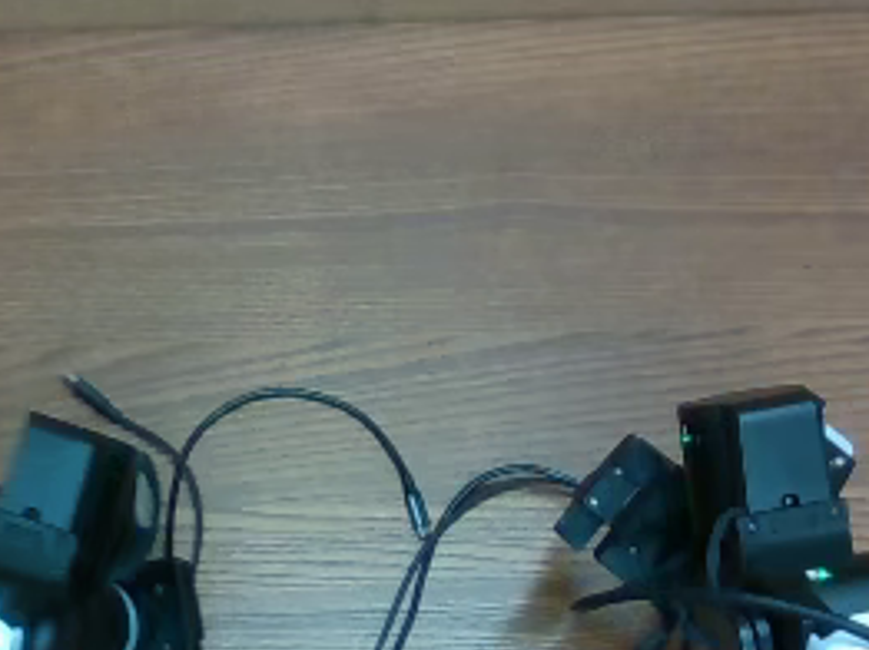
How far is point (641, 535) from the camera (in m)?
0.798
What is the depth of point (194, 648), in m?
0.795
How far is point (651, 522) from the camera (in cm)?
79.7
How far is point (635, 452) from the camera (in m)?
0.811
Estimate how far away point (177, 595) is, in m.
0.804
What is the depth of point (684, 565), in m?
0.755
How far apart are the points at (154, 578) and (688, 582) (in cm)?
27.4
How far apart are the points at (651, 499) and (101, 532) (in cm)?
29.1
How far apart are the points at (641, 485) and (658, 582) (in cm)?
5.5
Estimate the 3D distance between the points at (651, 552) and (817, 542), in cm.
13.1
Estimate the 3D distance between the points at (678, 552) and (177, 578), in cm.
25.9
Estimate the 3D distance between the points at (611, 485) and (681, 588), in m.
0.083
